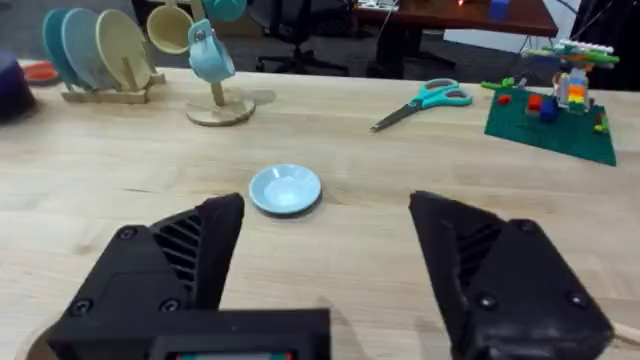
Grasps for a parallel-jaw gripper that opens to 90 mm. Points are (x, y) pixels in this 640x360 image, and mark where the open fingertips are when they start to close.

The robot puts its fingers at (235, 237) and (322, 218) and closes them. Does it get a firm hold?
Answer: No

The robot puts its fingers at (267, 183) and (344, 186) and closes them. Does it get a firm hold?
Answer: No

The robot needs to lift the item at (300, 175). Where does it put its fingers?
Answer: [[244, 196], [325, 190]]

